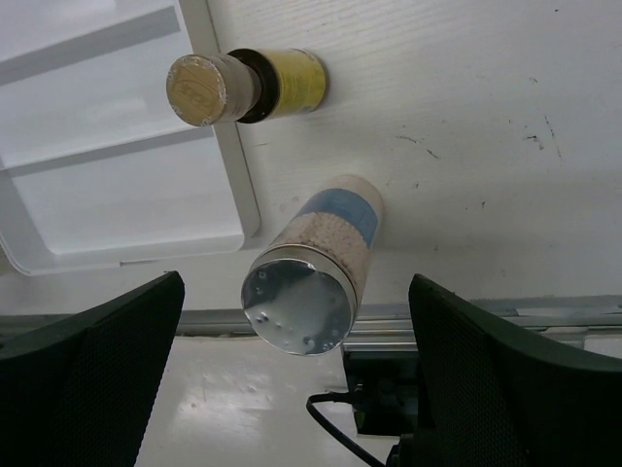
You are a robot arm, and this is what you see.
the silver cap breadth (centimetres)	6
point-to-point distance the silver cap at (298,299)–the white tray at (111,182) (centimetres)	27
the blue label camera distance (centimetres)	23
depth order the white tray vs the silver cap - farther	white tray
